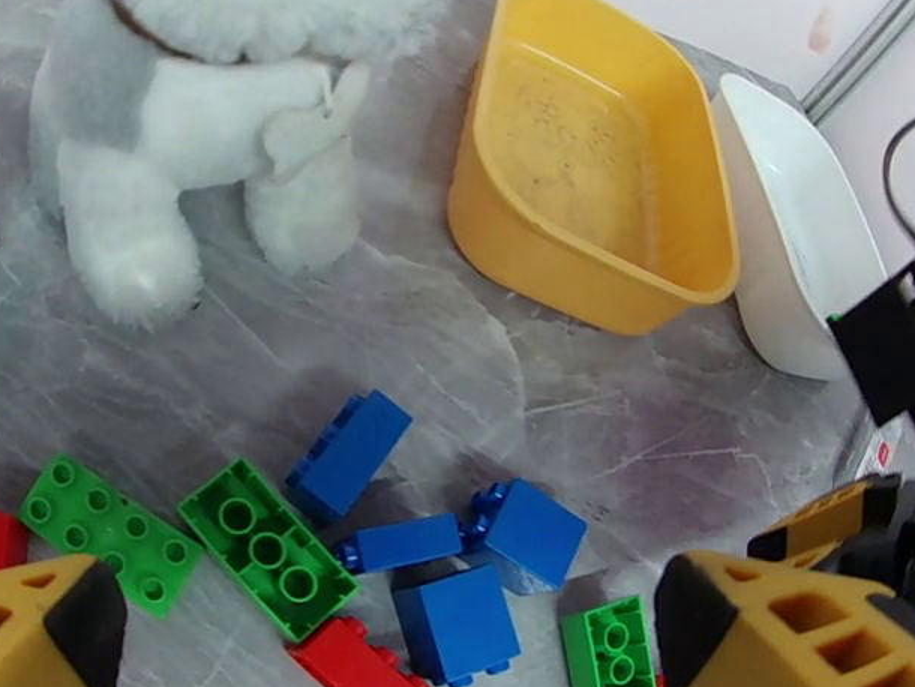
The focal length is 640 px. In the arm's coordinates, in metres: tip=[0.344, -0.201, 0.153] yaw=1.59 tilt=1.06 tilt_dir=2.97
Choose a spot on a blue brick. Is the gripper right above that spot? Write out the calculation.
Blue brick: pixel (458, 623)
Going straight down, the gripper lands at: (277, 614)
Gap right in the image ≈ 0.062 m
Gap up in the image ≈ -0.002 m
Image right, in the arm's axes = (cos(yaw), sin(yaw)) = (cos(1.59), sin(1.59)) = (-0.019, 1.000)
Image up, in the arm's axes = (-sin(yaw), cos(yaw)) = (-1.000, -0.019)
Move = gap right × image right + gap up × image up = 0.062 × (-0.019, 1.000) + (-0.002) × (-1.000, -0.019) = (0.001, 0.062) m
Target = tip + move = (0.344, -0.201) + (0.001, 0.062) = (0.345, -0.139) m
Length of the move = √(0.001² + 0.062²) = 0.062 m
Lined up (within 0.02 m)? 0.062 ≥ 0.02, so no
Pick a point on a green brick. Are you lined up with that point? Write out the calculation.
Green brick: pixel (269, 548)
Going straight down, the gripper lands at: (277, 614)
Gap right in the image ≈ -0.003 m
Gap up in the image ≈ 0.025 m
Image right, in the arm's axes = (cos(yaw), sin(yaw)) = (cos(1.59), sin(1.59)) = (-0.019, 1.000)
Image up, in the arm's axes = (-sin(yaw), cos(yaw)) = (-1.000, -0.019)
Move = gap right × image right + gap up × image up = -0.003 × (-0.019, 1.000) + 0.025 × (-1.000, -0.019) = (-0.025, -0.003) m
Target = tip + move = (0.344, -0.201) + (-0.025, -0.003) = (0.319, -0.204) m
Length of the move = √((-0.025)² + (-0.003)²) = 0.025 m
Lined up (within 0.02 m)? 0.025 ≥ 0.02, so no
